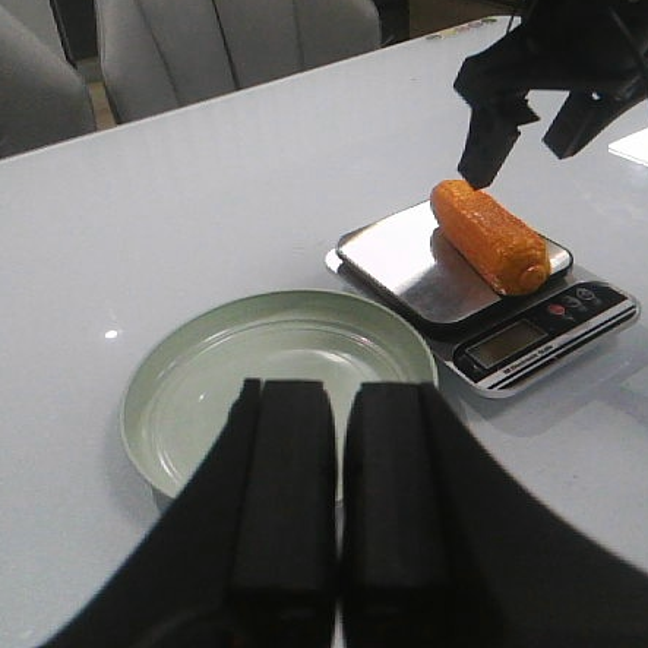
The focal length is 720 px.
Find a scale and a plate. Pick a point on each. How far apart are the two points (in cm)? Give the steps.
Scale: at (500, 341), depth ≈ 47.5 cm
Plate: at (341, 340), depth ≈ 51.0 cm
Gap across the image ≈ 10.6 cm
Depth gap = 51.0 - 47.5 = 3.5 cm
Total distance = √(gap across the image² + depth gap²) = √(10.6² + 3.5²) = 11.2 cm
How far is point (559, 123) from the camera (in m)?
0.44
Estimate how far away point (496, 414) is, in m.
0.46
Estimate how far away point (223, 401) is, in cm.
46.9
